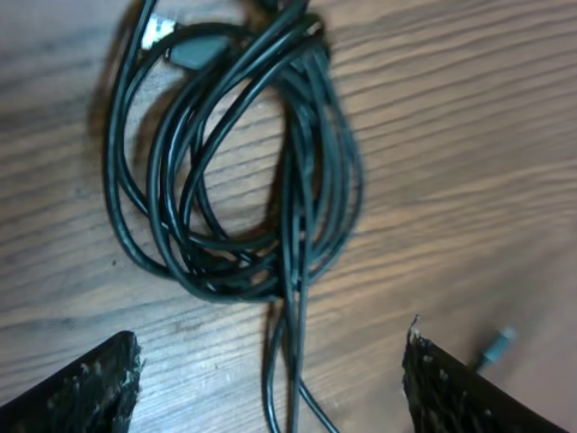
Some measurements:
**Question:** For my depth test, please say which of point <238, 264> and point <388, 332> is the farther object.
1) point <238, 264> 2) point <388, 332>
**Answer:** 2

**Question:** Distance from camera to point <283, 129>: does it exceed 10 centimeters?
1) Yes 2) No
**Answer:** 1

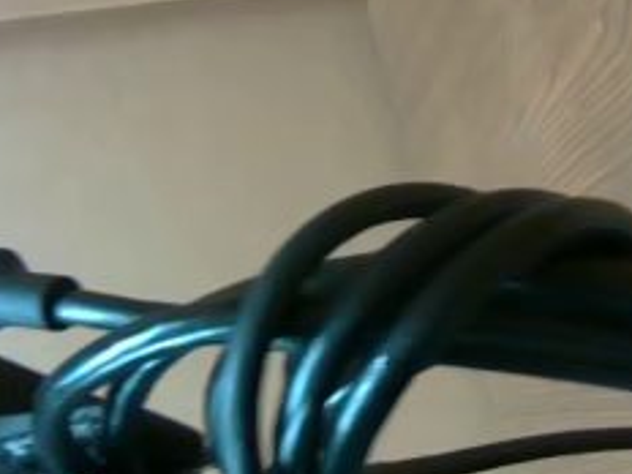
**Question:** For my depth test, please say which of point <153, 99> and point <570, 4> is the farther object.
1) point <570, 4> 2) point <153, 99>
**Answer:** 2

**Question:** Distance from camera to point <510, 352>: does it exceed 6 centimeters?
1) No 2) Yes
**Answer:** 2

